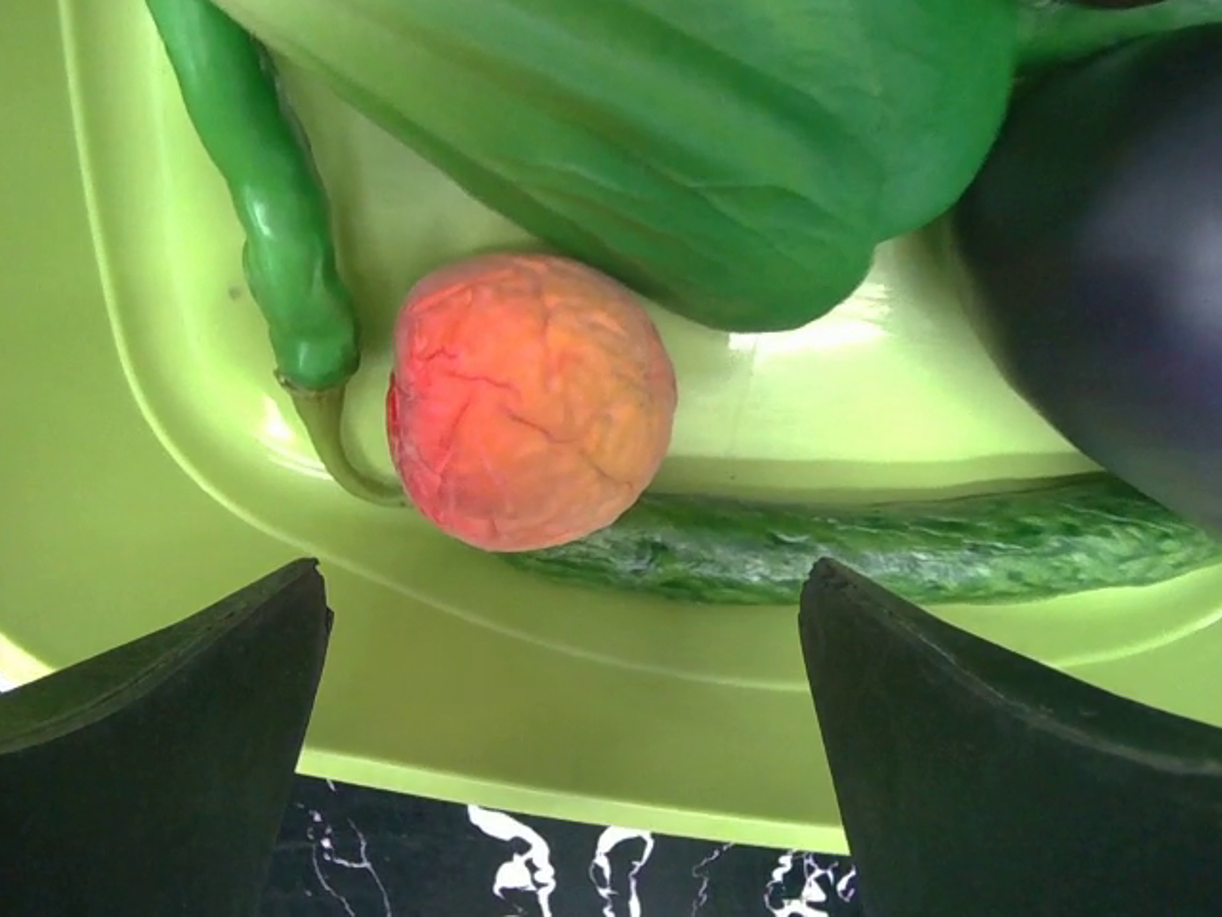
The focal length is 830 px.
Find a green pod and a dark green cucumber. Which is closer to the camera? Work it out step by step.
Green pod: pixel (268, 191), depth ~ 16.3 cm
Dark green cucumber: pixel (907, 545), depth ~ 20.7 cm
Depths: 16.3 < 20.7
Closer: green pod
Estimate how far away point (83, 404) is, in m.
0.187
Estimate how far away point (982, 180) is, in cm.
15.8
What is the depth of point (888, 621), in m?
0.109
